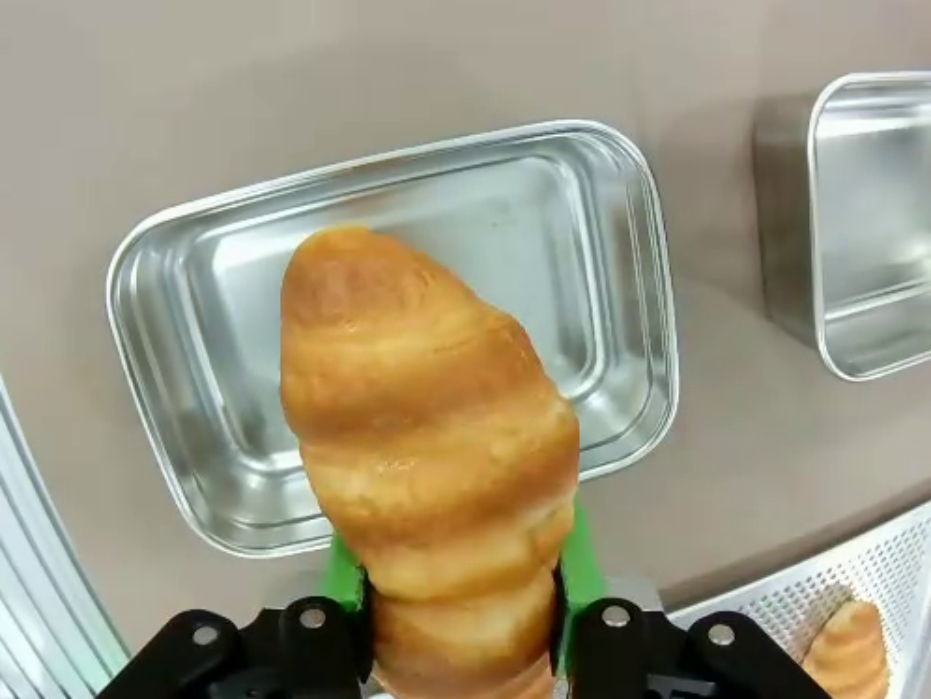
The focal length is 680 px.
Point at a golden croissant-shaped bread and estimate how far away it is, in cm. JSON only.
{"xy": [429, 419], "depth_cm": 10.8}
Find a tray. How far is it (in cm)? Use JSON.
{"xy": [541, 213], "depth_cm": 26.7}
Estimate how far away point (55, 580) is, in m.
0.433
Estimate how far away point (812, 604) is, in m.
0.364
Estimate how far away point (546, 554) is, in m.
0.118
